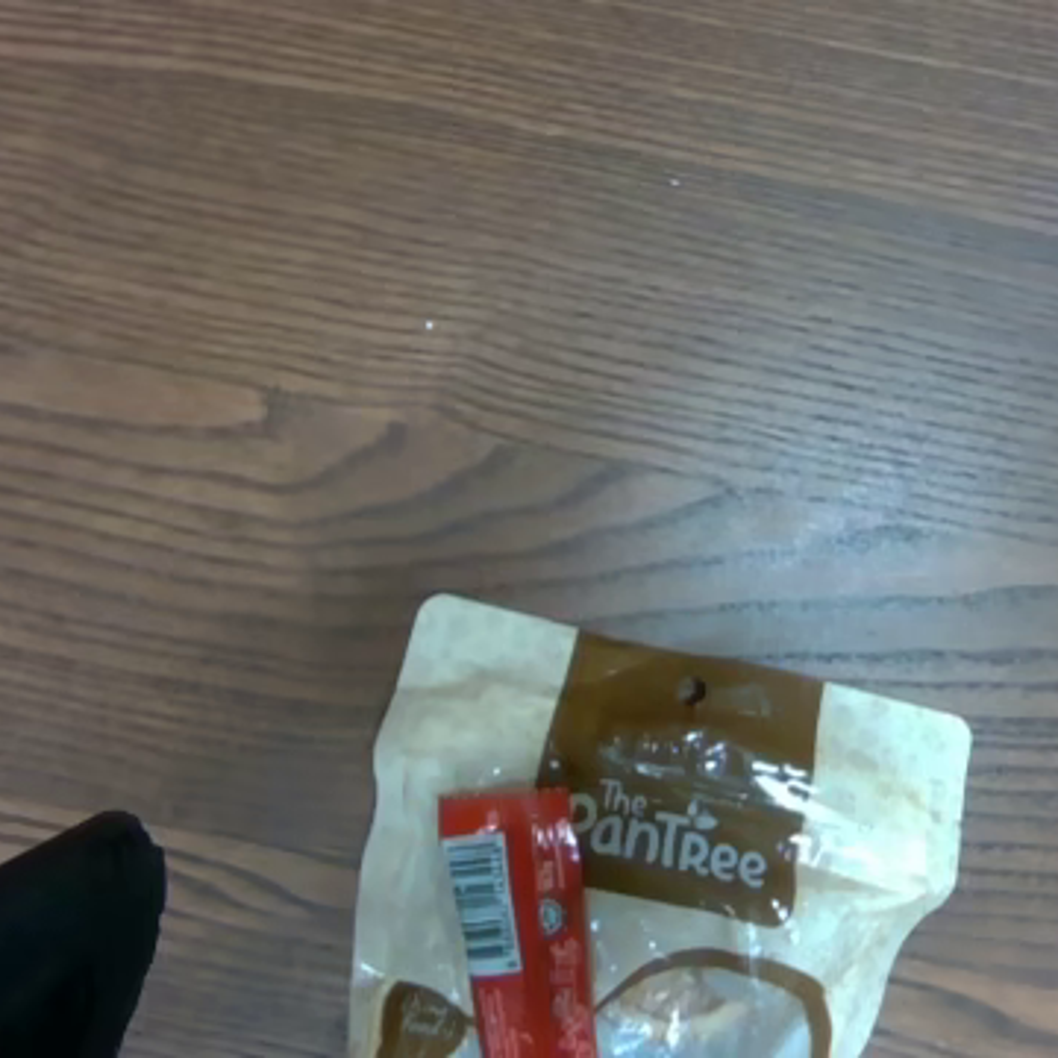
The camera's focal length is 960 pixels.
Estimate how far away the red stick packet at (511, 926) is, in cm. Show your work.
True size ≈ 2.9 cm
Opposite edges: (462, 932), (582, 919)
Apparent size = √((582 - 462)² + (932 - 919)²) = 121 px
Distance from the camera = focal length × true size / apparent size = 960 × 2.9 / 121 = 23.0 cm
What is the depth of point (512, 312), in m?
0.271
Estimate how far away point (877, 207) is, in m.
0.275
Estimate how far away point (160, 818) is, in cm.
26.0
